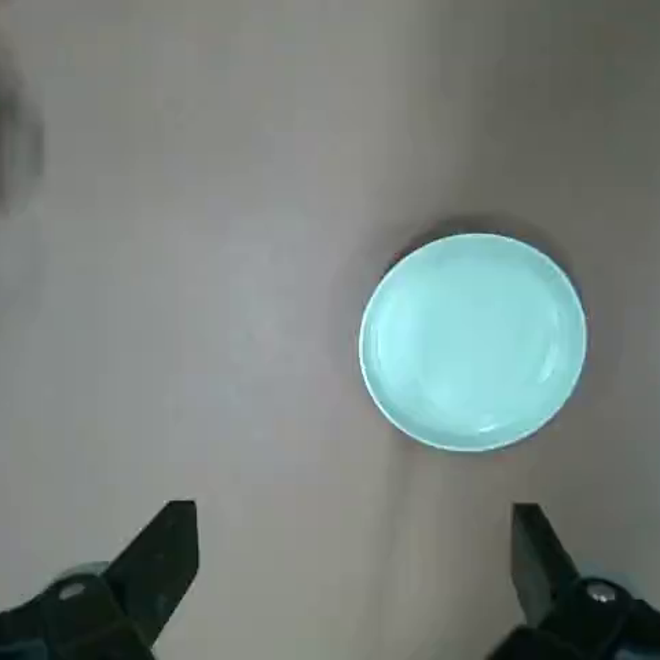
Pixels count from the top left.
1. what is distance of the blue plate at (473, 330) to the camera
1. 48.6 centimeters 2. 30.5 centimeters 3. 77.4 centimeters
1.
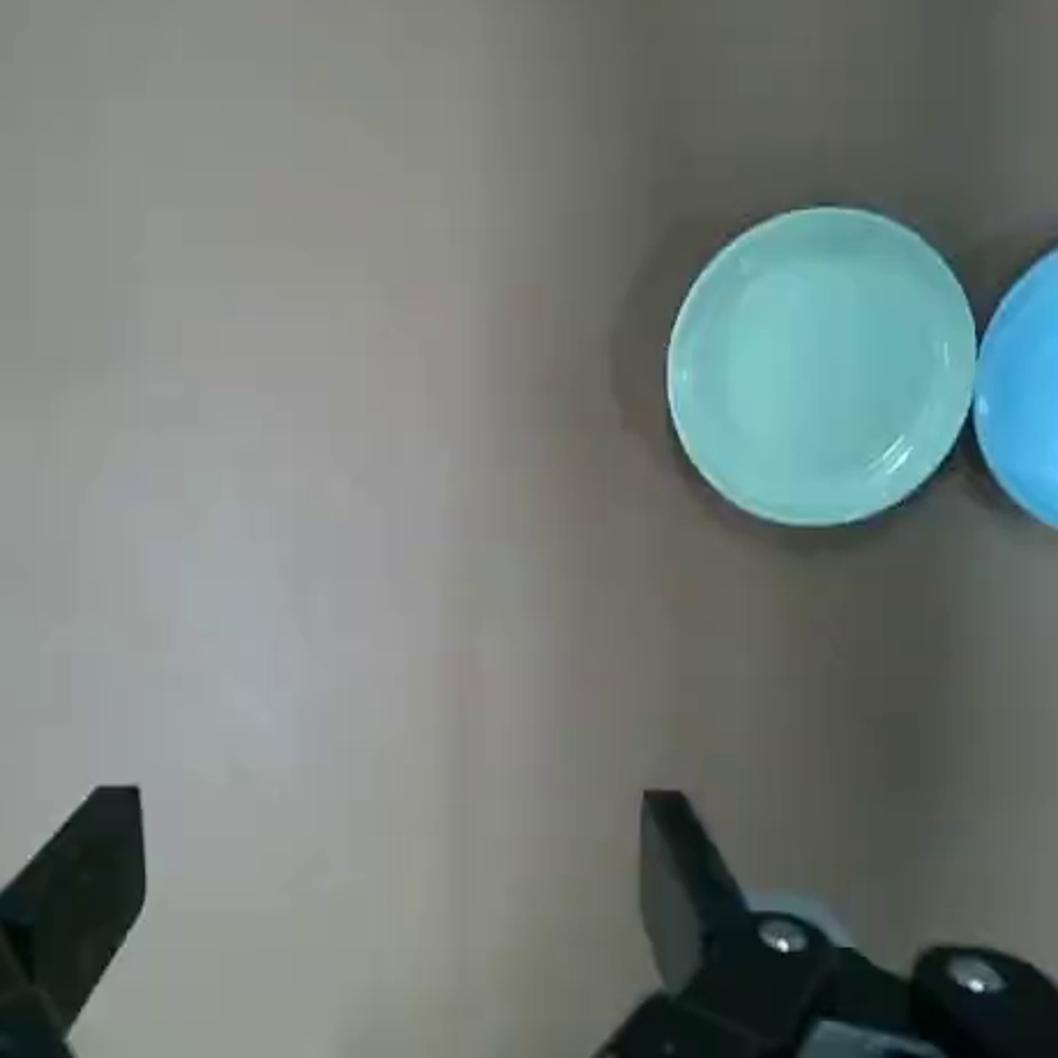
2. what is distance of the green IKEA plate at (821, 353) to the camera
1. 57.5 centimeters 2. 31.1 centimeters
1.
